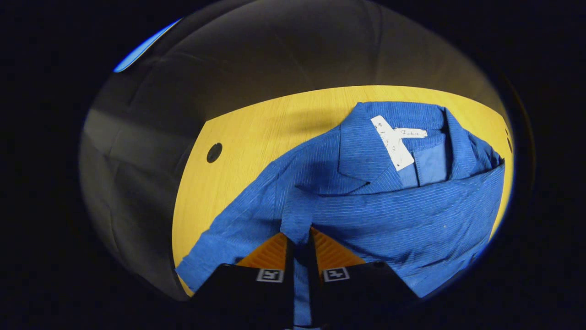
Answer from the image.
Which is closest to the camera between the yellow table @ <238, 137> and the spot at <402, 100>? Answer: The spot at <402, 100>.
Now find how far the blue collared shirt @ <320, 174> is from the white neck tag @ <395, 142>. Write numbers in words. Answer: Twelve centimetres.
hey which is further back, the spot at <201, 185> or the white neck tag @ <395, 142> Answer: The spot at <201, 185>.
Identify whichever of the spot at <215, 189> and the blue collared shirt @ <320, 174> lies farther from the camera. Answer: The spot at <215, 189>.
Verify: the spot at <393, 200> has smaller depth from the camera than the spot at <402, 113>. Answer: Yep.
Tell me how far into the scene the spot at <293, 231> sits, measured from the camera. Write numbers in words. Answer: Thirteen centimetres.
From this vantage point, how far off is the spot at <392, 197>? Write numbers in words. Answer: Thirteen centimetres.
